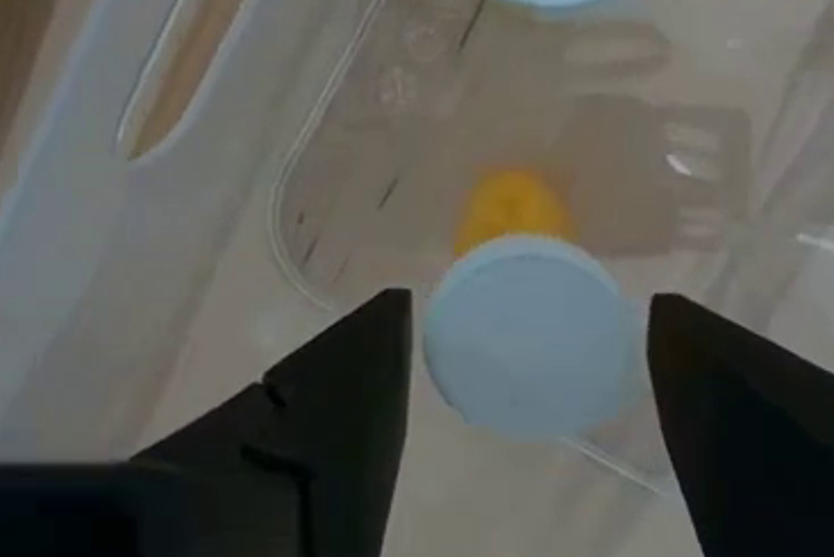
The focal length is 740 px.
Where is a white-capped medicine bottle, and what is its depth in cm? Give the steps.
Pixel: (530, 335)
Endpoints: (494, 429), (569, 236)
Apparent size = √((569 - 494)² + (429 - 236)²) = 207 px
Physical size ≈ 2.6 cm
Depth = focal length × physical size / apparent size = 740 × 2.6 / 207 = 9.3 cm
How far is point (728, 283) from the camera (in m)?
0.156
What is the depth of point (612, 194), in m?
0.152
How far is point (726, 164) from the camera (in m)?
0.150
